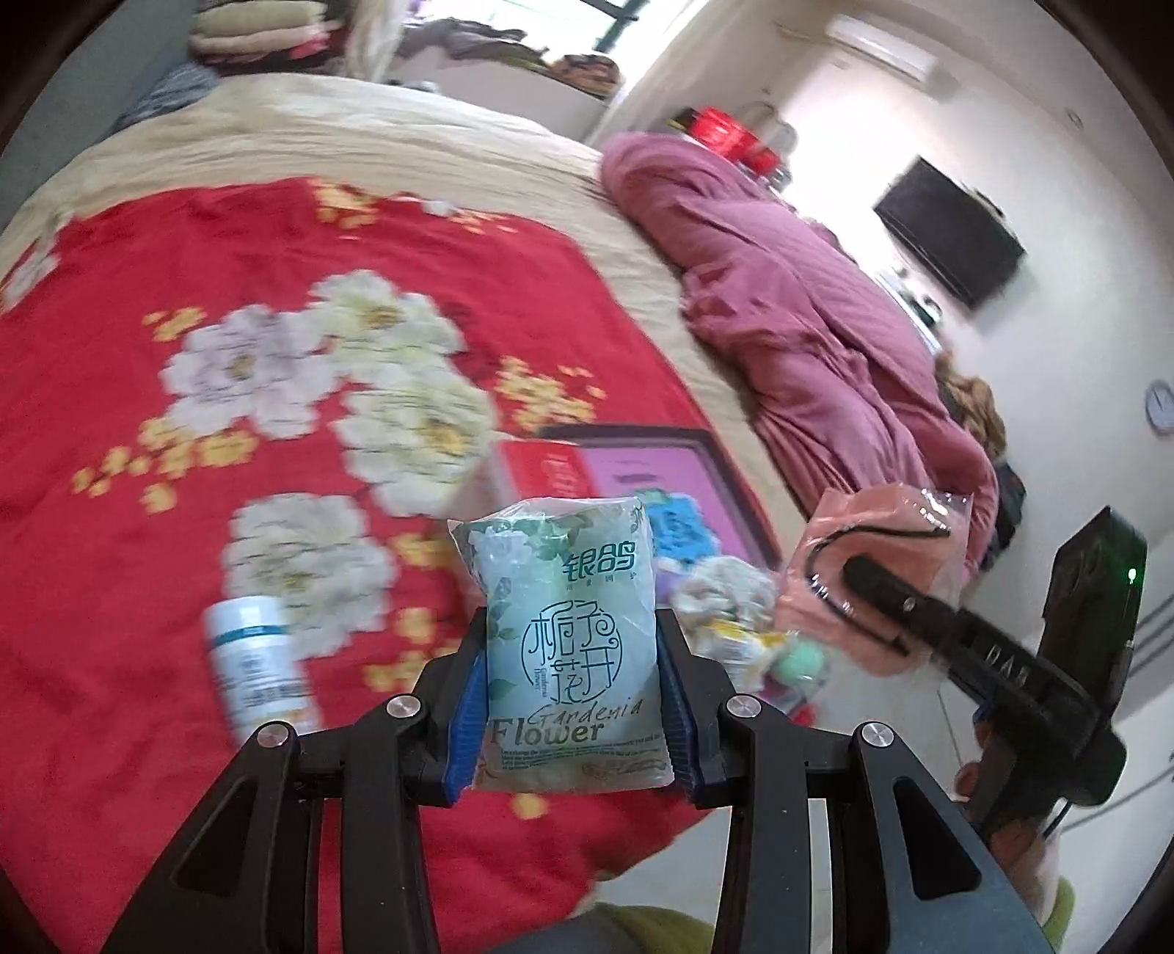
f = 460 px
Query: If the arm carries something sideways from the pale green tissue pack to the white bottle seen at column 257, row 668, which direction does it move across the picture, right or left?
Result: Left.
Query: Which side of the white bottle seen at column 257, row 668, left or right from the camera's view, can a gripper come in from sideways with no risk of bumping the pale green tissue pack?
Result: Left.
